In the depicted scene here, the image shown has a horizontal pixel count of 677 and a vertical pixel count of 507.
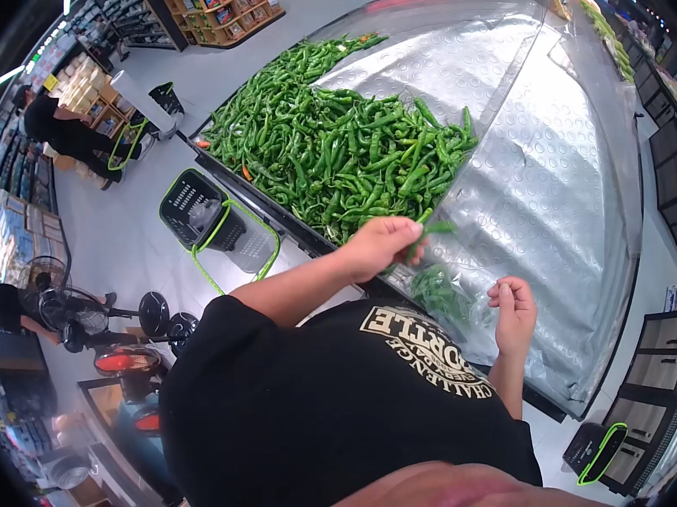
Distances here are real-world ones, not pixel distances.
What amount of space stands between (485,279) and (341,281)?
283 mm

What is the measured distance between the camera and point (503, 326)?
312 millimetres

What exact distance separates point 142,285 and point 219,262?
0.836 meters

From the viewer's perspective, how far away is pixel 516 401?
0.323 metres

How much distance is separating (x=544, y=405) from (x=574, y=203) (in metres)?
0.570

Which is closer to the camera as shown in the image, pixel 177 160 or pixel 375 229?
pixel 375 229

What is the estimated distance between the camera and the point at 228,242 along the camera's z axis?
150.9 cm

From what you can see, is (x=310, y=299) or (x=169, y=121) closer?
(x=310, y=299)

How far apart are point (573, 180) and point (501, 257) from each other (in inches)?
10.30

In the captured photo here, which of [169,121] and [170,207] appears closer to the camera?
[169,121]

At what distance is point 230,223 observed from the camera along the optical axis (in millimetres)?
1396

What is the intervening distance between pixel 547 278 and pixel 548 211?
156mm

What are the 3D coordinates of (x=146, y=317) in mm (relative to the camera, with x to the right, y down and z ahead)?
(-1480, 495, 1569)

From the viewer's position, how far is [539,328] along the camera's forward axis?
47.3cm

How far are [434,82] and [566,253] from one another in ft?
1.617

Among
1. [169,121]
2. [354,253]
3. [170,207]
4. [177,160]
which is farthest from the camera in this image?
[177,160]

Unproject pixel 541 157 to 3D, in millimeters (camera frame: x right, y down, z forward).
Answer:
(439, -208, 409)

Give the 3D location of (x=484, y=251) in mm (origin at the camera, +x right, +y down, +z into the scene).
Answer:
(321, -3, 511)

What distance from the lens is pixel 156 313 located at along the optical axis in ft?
5.144

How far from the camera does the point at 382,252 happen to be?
33.9cm

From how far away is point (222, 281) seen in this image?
1.588m

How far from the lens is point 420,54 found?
17.80 inches

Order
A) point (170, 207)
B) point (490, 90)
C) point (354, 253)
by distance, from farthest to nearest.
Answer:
point (170, 207)
point (490, 90)
point (354, 253)
